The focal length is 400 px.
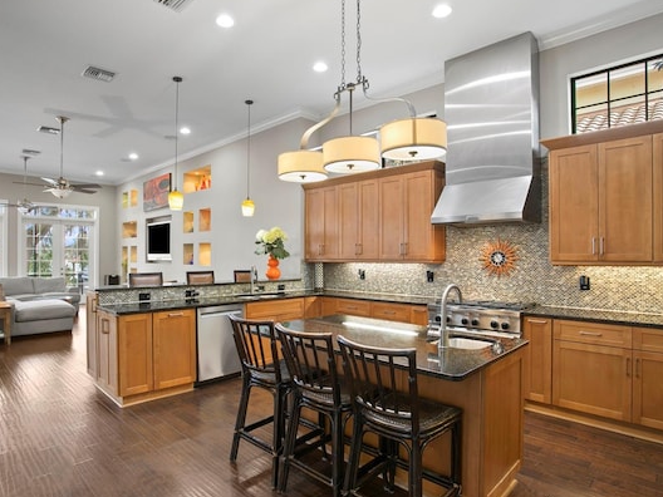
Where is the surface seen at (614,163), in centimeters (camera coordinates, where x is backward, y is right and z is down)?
(-349, 236, -71)

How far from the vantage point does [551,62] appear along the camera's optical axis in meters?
4.11

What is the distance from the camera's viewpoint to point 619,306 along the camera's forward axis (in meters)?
3.70

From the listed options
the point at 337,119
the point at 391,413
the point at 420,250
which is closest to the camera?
the point at 391,413

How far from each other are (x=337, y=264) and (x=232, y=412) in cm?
288

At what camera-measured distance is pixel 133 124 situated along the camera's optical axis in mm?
6385

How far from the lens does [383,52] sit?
167 inches

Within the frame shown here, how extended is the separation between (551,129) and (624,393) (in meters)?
2.43

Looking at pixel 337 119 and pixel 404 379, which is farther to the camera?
pixel 337 119

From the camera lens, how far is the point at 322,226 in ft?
18.8

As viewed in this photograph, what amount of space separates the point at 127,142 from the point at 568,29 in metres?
6.90

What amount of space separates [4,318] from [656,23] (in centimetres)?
892

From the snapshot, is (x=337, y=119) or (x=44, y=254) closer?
(x=337, y=119)

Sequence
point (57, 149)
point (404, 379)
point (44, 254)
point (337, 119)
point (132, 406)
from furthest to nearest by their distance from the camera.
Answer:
point (44, 254)
point (57, 149)
point (337, 119)
point (132, 406)
point (404, 379)

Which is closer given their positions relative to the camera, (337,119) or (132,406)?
(132,406)

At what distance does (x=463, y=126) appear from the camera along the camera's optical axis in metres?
4.38

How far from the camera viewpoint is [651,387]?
314 cm

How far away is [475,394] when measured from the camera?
6.82ft

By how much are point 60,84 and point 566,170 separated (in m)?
5.66

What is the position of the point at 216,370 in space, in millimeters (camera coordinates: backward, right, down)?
(-4361, -1263, 1340)

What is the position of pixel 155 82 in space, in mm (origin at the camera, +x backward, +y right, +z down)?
(-4821, -2150, -2022)

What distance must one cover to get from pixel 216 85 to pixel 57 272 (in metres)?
8.12

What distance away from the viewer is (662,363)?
3.10 meters
